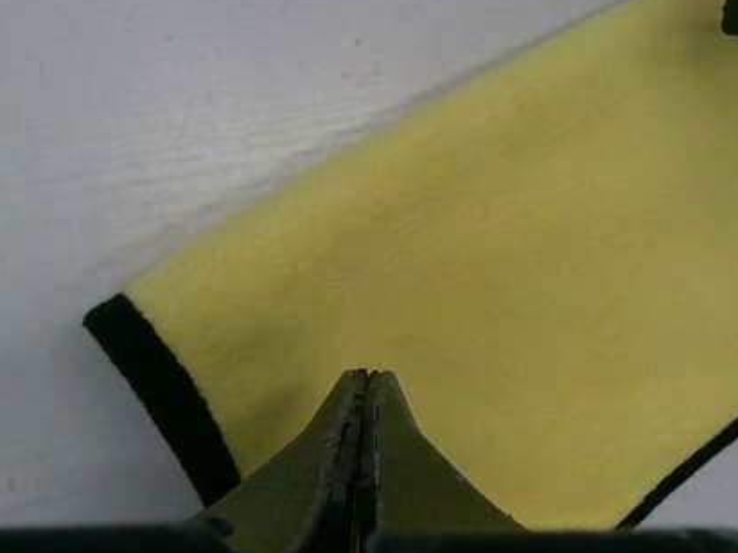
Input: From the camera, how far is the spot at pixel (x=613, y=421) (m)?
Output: Its depth is about 0.216 m.
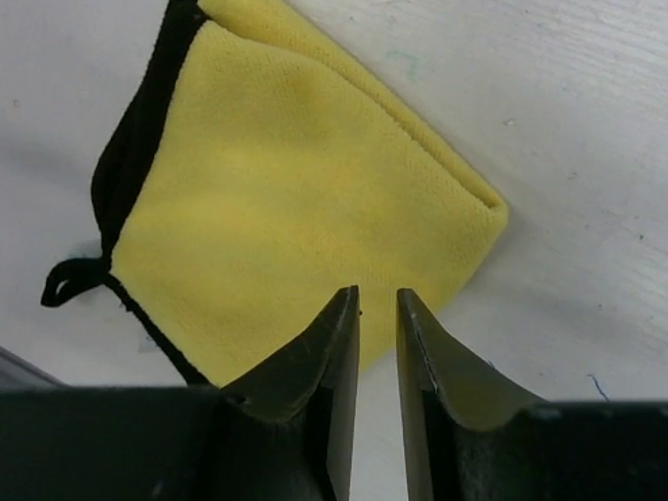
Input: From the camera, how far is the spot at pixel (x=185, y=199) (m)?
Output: Its depth is about 0.227 m.
